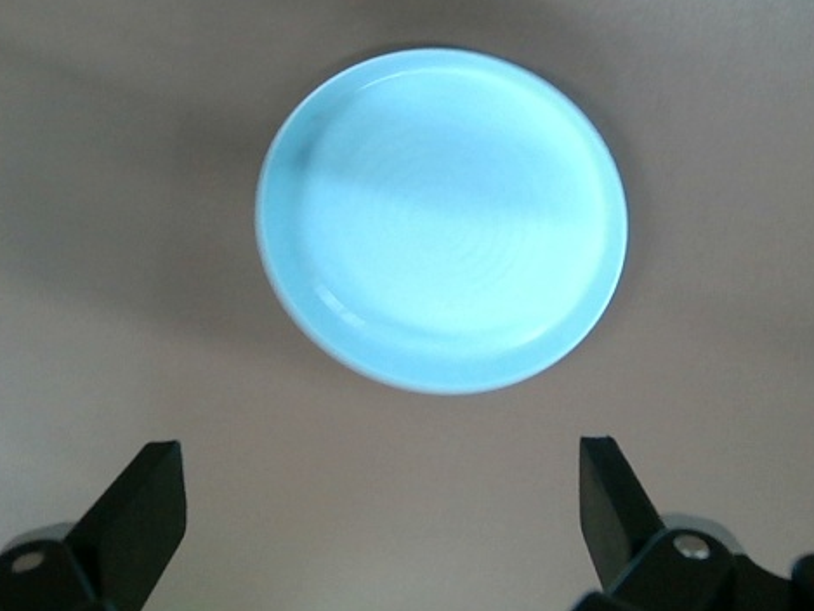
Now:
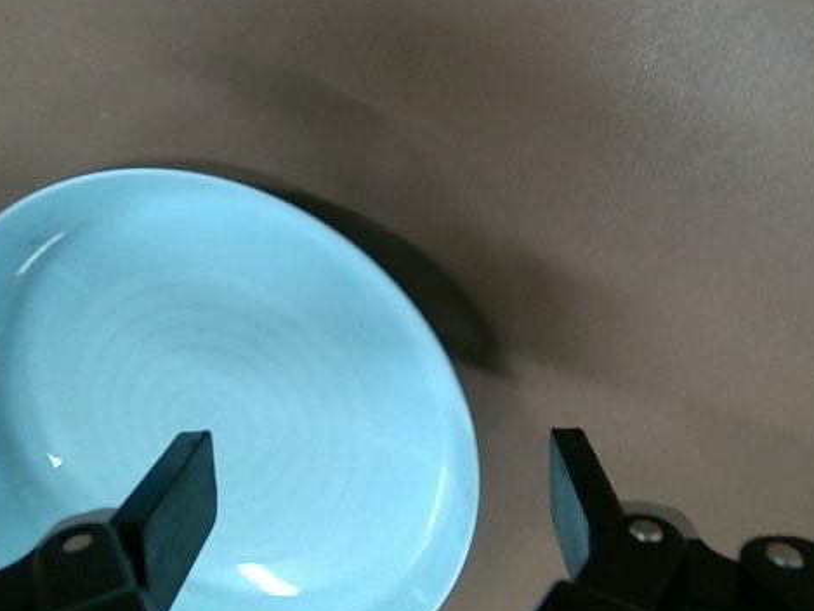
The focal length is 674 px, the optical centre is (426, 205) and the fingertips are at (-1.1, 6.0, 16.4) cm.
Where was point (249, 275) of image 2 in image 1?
[465, 117]
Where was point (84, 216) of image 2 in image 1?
[352, 93]
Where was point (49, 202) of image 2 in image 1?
[332, 87]
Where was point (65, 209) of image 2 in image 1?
[340, 90]
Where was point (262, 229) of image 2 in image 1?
[474, 85]
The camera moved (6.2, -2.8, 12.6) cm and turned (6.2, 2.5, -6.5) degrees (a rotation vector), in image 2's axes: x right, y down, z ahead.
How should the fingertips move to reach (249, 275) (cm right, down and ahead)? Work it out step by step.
In image 1: (465, 117)
Lens distortion: small
Corrected for the turn = (465, 117) rotated by (-6.2, -2.5, 6.5) degrees = (441, 194)
Parallax in x = 441 - 249 = 192 px
Pixels from centre = 441 - 426 = 15 px
Depth = (focal length · move right - pixels from centre · move ahead) / parallax = (674 · 6.2 - 15 · 12.6) / 192 = (4178.8 - 189) / 192 = 3989.8 / 192 = 20.8 cm
Right of the camera = (x - centre x) · depth / focal length = (249 - 426) · 20.8 / 674 = -5.5 cm
Down from the camera = (y - centre y) · depth / focal length = (275 - 205) · 20.8 / 674 = 2.2 cm
From the fingertips = (right, down, depth) - fingertips = (-5.5, 2.2, 20.8) - (-1.1, 6.0, 16.4) = (-4.4, -3.8, 4.4) cm
Is that point where the fingertips would close? no
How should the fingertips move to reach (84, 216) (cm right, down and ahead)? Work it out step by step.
In image 1: (352, 93)
Lens distortion: small
Corrected for the turn = (352, 93) rotated by (-6.2, -2.5, 6.5) degrees = (332, 157)
Parallax in x = 332 - 84 = 248 px
Pixels from centre = 332 - 426 = -94 px
Depth = (focal length · move right - pixels from centre · move ahead) / parallax = (674 · 6.2 - (-94) · 12.6) / 248 = (4178.8 - (-1184.4)) / 248 = 5363.2 / 248 = 21.6 cm
Right of the camera = (x - centre x) · depth / focal length = (84 - 426) · 21.6 / 674 = -11.0 cm
Down from the camera = (y - centre y) · depth / focal length = (216 - 205) · 21.6 / 674 = 0.4 cm
From the fingertips = (right, down, depth) - fingertips = (-11.0, 0.4, 21.6) - (-1.1, 6.0, 16.4) = (-9.9, -5.6, 5.2) cm
Is that point where the fingertips would close? no
